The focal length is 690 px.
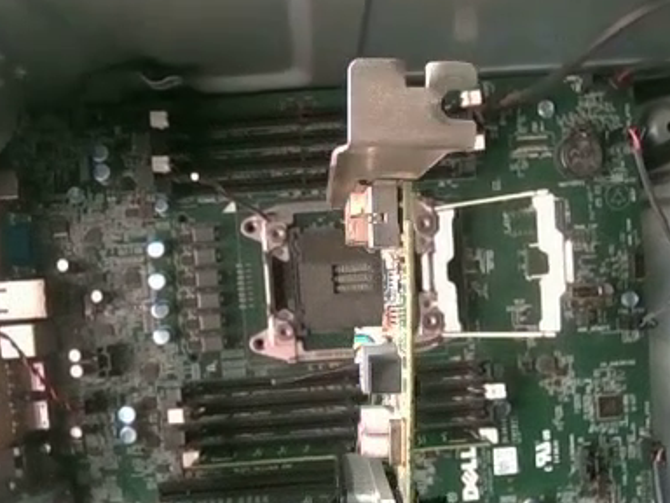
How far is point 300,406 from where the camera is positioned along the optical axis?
0.325 m

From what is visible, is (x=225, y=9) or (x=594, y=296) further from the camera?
(x=594, y=296)

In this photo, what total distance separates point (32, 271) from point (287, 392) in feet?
0.439

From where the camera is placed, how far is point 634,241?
13.22 inches

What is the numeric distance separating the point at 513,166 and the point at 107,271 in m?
0.202

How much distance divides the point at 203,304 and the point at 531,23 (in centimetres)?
18.6

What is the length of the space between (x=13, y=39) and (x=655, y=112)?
29.6 cm

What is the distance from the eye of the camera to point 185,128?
33.2 cm

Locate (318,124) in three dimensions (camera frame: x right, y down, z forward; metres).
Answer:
(-0.008, -0.060, 0.335)

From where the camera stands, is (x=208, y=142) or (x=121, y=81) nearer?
(x=121, y=81)

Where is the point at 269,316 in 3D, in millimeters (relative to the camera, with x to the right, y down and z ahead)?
(-31, 31, 326)

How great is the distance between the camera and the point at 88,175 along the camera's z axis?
333mm

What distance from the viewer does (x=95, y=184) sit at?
0.333 m

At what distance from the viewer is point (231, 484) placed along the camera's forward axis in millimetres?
317

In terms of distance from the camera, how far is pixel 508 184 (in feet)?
1.103

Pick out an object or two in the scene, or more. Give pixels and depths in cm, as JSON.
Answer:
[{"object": "motherboard", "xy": [550, 413], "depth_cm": 33.0}]

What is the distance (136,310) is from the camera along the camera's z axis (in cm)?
32.9

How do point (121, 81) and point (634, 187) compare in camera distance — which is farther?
point (634, 187)
